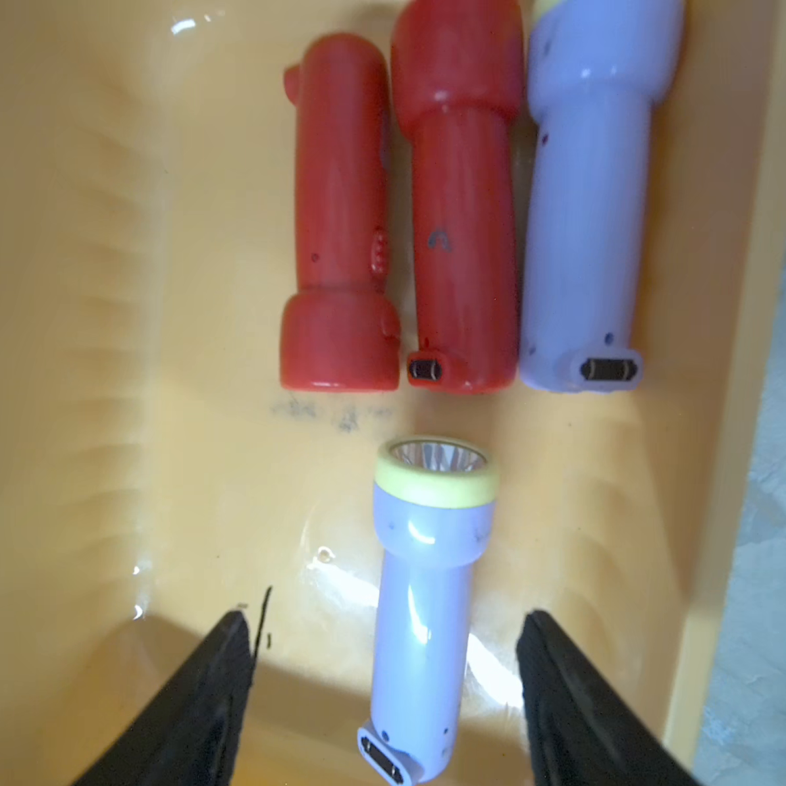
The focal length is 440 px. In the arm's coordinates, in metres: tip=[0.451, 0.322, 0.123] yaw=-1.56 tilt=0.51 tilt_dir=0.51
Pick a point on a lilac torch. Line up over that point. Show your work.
Lilac torch: pixel (426, 601)
Where the gripper would land: (432, 549)
Offset right in the picture ≈ -0.002 m
Offset up in the picture ≈ -0.019 m
Picture right, in the arm's axes = (cos(yaw), sin(yaw)) = (cos(-1.56), sin(-1.56)) = (0.011, -1.000)
Picture up, in the arm's axes = (-sin(yaw), cos(yaw)) = (1.000, 0.011)
Move = offset right * picture right + offset up * picture up = -0.002 * (0.011, -1.000) + (-0.019) * (1.000, 0.011) = (-0.019, 0.002) m
New position = tip + move = (0.451, 0.322) + (-0.019, 0.002) = (0.432, 0.324) m
Distance to move = sqrt((-0.019)^2 + 0.002^2) = 0.019 m
Already lined up (within 0.02 m)? 0.019 < 0.02, so yes
